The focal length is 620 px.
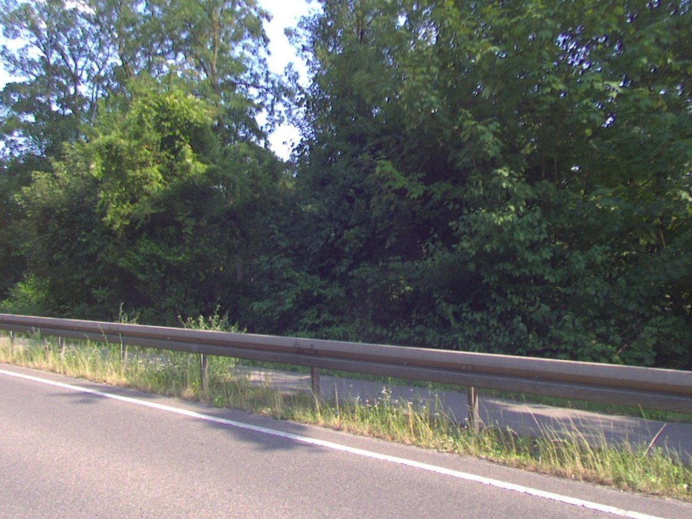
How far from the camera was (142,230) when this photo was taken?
591 inches

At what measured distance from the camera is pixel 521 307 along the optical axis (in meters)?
8.95

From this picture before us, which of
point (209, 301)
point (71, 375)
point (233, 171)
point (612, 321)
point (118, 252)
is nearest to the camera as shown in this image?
point (612, 321)

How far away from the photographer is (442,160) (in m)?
10.7

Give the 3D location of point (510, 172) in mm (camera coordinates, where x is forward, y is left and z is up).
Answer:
(9937, -2575, 1327)

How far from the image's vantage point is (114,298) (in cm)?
1614

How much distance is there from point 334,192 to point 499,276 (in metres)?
4.91

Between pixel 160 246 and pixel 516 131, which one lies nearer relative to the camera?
pixel 516 131

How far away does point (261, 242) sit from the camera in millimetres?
16432

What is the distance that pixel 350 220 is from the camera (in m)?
11.7

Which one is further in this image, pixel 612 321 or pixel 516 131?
pixel 516 131

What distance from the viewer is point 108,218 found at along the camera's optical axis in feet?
50.7

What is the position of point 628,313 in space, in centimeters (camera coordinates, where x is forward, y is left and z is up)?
(879, -388, -73)

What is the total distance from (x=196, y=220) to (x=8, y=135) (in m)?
26.6

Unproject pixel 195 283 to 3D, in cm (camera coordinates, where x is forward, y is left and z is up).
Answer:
(1525, 377, -58)

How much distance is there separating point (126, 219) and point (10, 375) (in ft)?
18.5

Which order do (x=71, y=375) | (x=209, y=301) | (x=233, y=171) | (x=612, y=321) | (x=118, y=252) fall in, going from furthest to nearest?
(x=209, y=301)
(x=118, y=252)
(x=233, y=171)
(x=71, y=375)
(x=612, y=321)

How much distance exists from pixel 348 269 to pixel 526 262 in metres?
4.35

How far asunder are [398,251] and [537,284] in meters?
2.82

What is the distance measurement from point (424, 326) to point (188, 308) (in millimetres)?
7302

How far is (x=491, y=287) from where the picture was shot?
10.2 metres

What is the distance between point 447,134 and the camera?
10.5 m

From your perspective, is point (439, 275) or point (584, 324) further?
point (439, 275)
